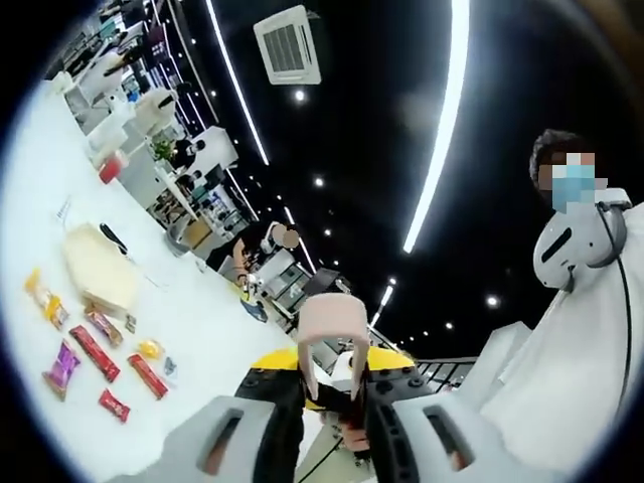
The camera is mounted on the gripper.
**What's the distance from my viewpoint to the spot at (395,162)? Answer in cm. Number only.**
242.1

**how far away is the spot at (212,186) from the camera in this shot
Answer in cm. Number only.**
342.9

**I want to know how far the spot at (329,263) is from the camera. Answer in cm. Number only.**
604.7

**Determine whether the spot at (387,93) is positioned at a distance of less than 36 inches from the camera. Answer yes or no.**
no

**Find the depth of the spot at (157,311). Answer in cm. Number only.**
38.3

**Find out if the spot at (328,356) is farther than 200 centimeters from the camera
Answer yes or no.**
yes

